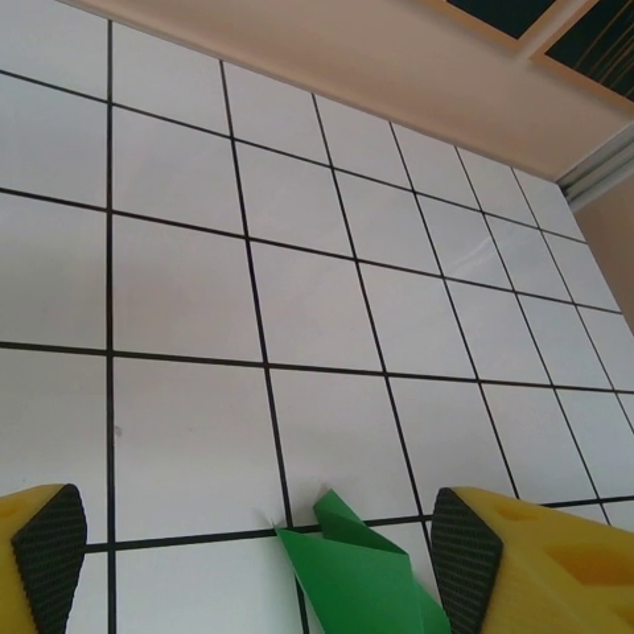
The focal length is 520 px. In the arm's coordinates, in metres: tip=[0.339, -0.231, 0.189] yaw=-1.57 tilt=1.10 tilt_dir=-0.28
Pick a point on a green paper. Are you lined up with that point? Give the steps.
Green paper: pixel (361, 587)
Going straight down, the gripper lands at: (61, 592)
Error right in the picture ≈ 0.129 m
Error up in the picture ≈ 0.004 m
Picture right, in the arm's axes = (cos(yaw), sin(yaw)) = (cos(-1.57), sin(-1.57)) = (0.001, -1.000)
Picture up, in the arm's axes = (-sin(yaw), cos(yaw)) = (1.000, 0.001)
Move = error right × picture right + error up × picture up = 0.129 × (0.001, -1.000) + 0.004 × (1.000, 0.001) = (0.004, -0.129) m
New position = tip + move = (0.339, -0.231) + (0.004, -0.129) = (0.343, -0.360) m
Length of the move = √(0.004² + (-0.129)²) = 0.129 m
Lined up (within 0.02 m)? 0.129 ≥ 0.02, so no
